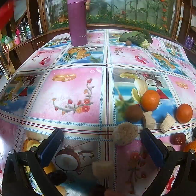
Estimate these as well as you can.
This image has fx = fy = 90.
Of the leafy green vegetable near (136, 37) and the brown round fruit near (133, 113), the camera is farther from the leafy green vegetable.
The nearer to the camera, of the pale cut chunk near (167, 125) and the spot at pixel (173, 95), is the pale cut chunk near (167, 125).
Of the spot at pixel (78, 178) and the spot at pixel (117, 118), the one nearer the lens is the spot at pixel (78, 178).
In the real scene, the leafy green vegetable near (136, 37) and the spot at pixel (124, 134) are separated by 36.1 cm, point to point.
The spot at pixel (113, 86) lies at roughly 16.2 cm from the camera.
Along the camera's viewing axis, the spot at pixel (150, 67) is 20.5 cm out.
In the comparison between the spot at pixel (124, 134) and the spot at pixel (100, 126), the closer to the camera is the spot at pixel (124, 134).
